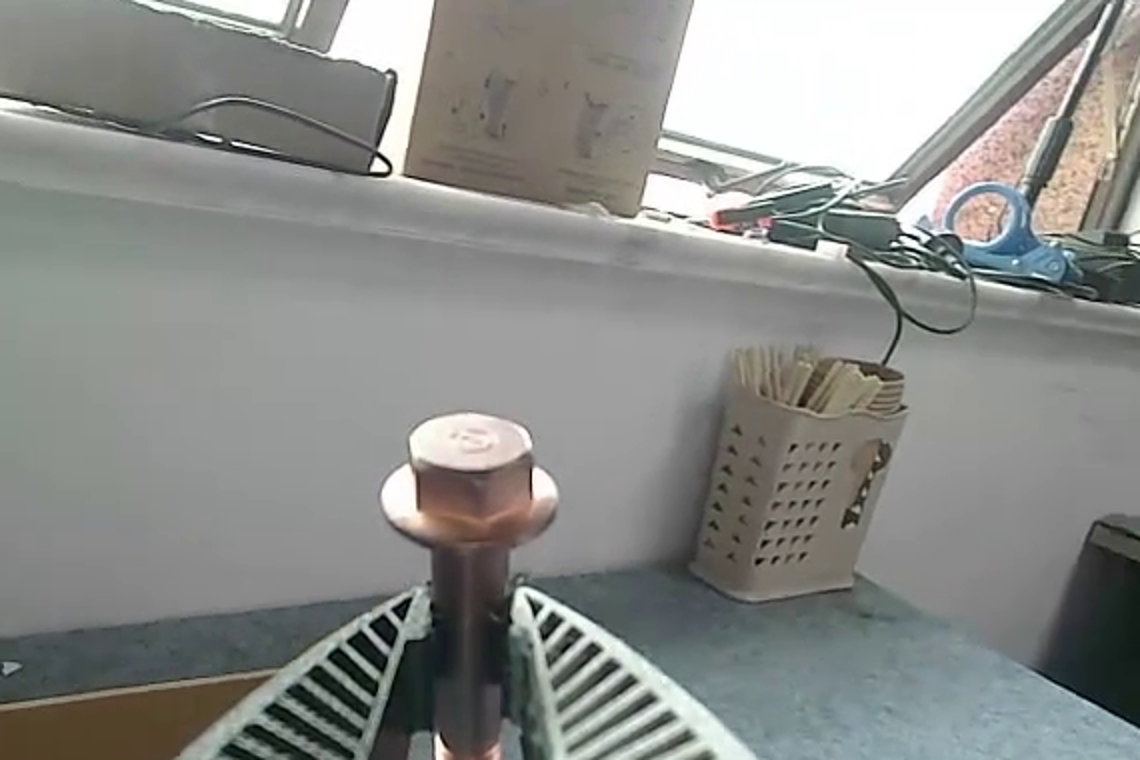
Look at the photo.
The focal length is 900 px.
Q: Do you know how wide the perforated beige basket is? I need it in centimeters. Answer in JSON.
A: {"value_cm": 13.6}
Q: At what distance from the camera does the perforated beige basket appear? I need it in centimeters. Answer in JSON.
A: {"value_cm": 65.9}
